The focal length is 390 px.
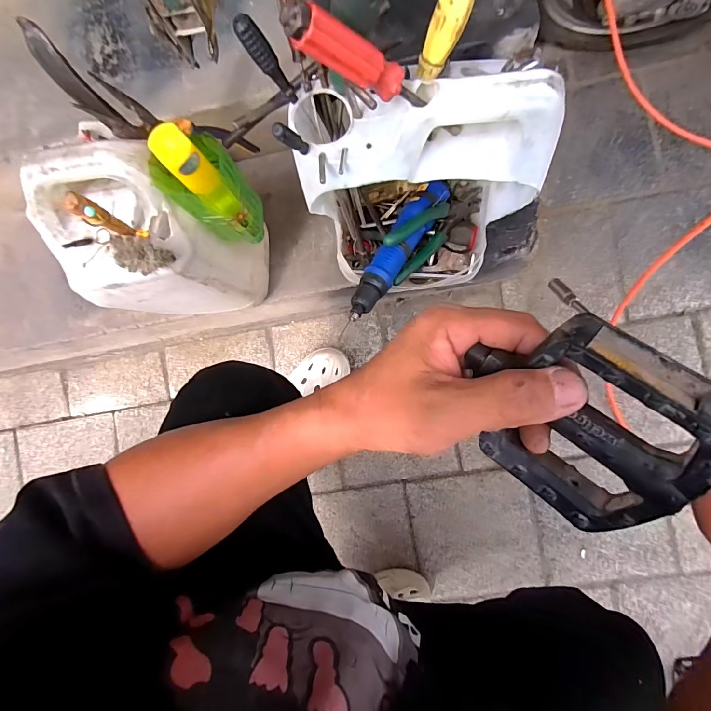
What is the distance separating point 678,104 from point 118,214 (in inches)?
40.73

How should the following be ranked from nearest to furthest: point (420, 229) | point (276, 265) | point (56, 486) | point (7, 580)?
point (7, 580) < point (56, 486) < point (420, 229) < point (276, 265)

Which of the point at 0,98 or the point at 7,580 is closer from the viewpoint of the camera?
the point at 7,580

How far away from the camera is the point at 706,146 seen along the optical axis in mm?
756

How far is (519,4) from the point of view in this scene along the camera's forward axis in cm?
51.1

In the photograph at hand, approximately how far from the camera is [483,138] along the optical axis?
0.352 metres

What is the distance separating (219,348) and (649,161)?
0.974m

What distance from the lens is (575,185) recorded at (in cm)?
79.3

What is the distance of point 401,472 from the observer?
0.817 meters

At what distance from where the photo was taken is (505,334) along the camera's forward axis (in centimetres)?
21.1

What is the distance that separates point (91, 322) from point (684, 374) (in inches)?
32.11

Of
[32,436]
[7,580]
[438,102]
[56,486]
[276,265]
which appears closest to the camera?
[7,580]

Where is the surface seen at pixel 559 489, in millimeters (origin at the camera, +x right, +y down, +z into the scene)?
(110, 72, 207)

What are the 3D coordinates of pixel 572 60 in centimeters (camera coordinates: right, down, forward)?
(45.0, -61.2, 79.9)

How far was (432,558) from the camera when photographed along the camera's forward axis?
0.800 metres

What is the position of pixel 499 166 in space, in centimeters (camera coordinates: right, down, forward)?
(13.1, -17.3, 35.2)

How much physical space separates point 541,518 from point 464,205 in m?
0.628

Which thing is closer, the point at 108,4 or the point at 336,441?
the point at 336,441

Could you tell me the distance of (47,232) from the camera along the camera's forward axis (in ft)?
1.296

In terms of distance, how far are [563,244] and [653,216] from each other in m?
0.174

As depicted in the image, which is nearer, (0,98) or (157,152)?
(157,152)

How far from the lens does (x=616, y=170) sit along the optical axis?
0.783m

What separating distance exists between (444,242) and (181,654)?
55.0 centimetres
